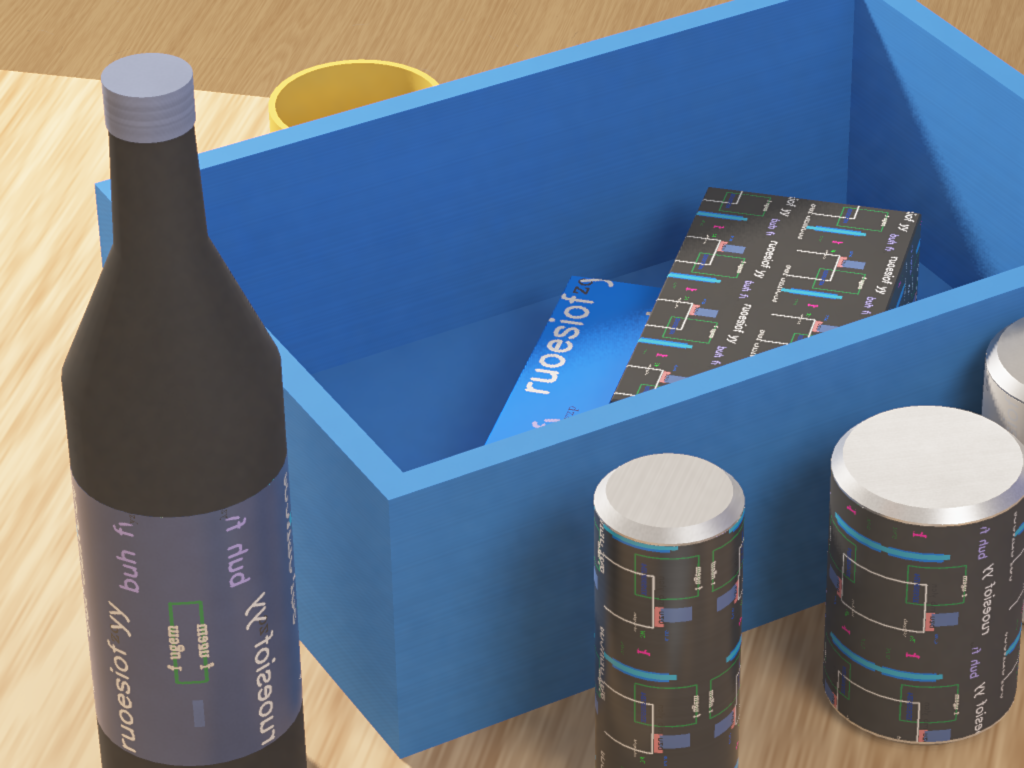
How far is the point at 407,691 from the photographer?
1324 millimetres

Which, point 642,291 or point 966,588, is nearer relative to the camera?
point 966,588

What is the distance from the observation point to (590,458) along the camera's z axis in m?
1.313

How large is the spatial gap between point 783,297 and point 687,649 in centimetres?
27.5

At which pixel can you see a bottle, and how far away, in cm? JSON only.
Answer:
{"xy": [179, 466], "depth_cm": 120.4}

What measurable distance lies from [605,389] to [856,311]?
0.111 meters

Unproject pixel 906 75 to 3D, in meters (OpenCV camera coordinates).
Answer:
(0.176, -0.137, 1.585)

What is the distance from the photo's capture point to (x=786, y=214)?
1551 mm

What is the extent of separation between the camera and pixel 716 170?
5.295 ft

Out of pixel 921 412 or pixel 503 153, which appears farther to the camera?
pixel 503 153

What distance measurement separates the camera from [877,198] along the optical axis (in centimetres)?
163.8

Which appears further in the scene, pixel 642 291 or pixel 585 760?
pixel 642 291

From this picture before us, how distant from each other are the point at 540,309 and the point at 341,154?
0.140 meters

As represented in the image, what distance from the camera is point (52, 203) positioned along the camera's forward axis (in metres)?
1.684

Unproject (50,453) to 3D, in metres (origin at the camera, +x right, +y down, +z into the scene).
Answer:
(-0.196, 0.030, 1.511)

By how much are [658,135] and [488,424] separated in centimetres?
16.3

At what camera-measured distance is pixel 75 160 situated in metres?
1.717

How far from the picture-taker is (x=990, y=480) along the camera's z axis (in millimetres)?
1294
